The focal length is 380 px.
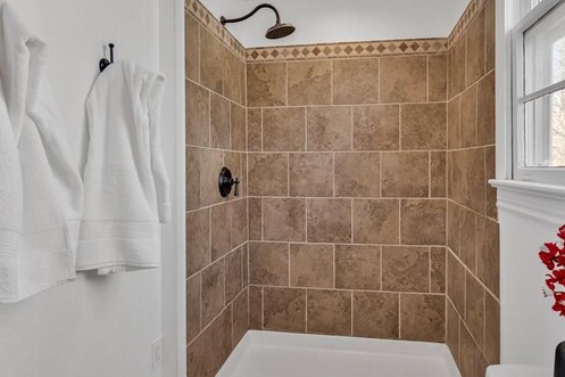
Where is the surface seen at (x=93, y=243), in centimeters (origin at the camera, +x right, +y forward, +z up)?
(-52, 105, -15)

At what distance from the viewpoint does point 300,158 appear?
2500 millimetres

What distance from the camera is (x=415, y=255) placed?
7.96 feet

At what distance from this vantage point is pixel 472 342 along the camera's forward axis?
186 cm

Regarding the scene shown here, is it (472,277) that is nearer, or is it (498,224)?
(498,224)

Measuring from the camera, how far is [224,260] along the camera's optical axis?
217 cm

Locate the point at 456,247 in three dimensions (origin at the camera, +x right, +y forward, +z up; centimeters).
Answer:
(98, 215, -33)

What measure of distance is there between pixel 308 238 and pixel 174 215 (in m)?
1.15

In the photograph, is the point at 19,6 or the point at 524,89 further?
the point at 524,89

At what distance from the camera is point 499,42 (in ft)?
4.73

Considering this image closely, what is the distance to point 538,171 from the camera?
49.5 inches

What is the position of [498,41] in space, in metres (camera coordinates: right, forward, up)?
(0.84, 1.45, 0.57)

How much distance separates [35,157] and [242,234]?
5.66 feet

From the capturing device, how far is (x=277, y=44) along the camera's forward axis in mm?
2490

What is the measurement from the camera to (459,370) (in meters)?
2.09

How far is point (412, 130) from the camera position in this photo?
2.37m

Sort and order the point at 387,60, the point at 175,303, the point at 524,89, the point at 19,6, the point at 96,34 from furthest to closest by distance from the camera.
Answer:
the point at 387,60 > the point at 175,303 > the point at 524,89 > the point at 96,34 > the point at 19,6

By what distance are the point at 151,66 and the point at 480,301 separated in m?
1.74

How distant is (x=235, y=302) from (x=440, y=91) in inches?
71.8

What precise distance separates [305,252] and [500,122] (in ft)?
4.80

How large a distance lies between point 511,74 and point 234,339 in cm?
203

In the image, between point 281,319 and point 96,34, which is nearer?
point 96,34

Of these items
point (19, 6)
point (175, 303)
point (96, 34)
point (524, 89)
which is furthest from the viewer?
point (175, 303)
